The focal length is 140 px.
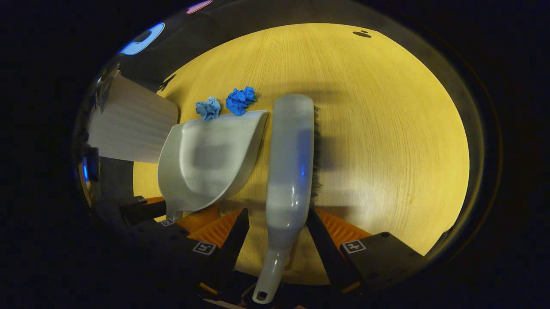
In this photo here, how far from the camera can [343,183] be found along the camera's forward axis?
137 mm

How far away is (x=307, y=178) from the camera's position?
11.7 cm

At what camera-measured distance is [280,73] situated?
181mm

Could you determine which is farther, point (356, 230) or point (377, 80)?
point (377, 80)

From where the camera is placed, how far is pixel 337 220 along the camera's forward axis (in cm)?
10.6

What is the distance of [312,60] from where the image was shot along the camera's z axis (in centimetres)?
17.0

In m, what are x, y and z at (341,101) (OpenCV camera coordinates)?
(0.085, -0.083, 0.150)

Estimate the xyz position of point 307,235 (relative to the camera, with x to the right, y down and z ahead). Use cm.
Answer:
(3.8, 10.6, 13.8)

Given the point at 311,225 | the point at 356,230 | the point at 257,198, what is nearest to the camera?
the point at 356,230

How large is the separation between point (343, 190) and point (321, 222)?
0.172 feet

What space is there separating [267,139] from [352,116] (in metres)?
0.112

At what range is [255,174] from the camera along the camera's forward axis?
0.170 m

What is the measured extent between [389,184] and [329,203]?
79 millimetres

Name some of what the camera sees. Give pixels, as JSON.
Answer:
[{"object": "broom", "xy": [289, 163]}, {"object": "white ribbed garbage bin", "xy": [129, 124]}, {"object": "dustpan", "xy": [210, 159]}]

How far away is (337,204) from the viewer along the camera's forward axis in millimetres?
136

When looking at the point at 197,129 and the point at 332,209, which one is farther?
the point at 197,129

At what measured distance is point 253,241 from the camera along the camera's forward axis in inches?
6.30

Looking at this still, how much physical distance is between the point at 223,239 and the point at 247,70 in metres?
0.279
